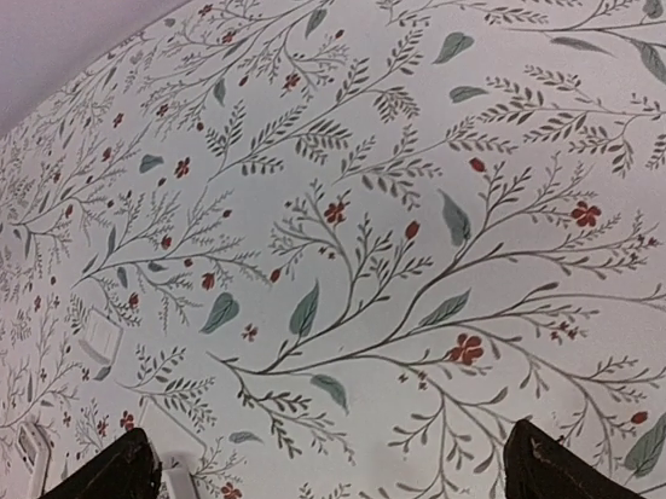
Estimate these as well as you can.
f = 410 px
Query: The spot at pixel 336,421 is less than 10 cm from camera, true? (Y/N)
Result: N
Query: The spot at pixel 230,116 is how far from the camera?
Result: 29.7 cm
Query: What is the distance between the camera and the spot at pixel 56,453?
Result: 29.3 cm
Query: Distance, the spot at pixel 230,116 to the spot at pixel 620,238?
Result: 27.2 cm
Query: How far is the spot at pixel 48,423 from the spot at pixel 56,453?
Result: 3.1 cm
